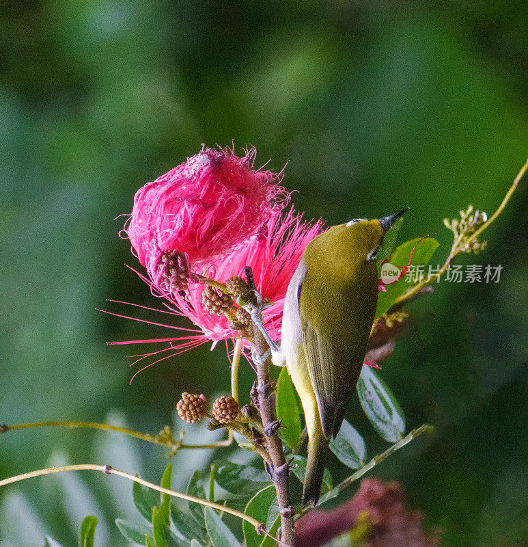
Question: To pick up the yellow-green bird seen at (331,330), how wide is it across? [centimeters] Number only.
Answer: 3

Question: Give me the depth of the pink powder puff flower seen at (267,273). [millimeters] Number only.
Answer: 253

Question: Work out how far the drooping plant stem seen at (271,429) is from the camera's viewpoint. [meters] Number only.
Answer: 0.23

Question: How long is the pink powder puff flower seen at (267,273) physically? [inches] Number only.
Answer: 3

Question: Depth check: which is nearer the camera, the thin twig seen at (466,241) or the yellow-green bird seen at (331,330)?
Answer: yellow-green bird

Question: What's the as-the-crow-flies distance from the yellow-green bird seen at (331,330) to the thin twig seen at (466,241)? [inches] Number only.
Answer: 4

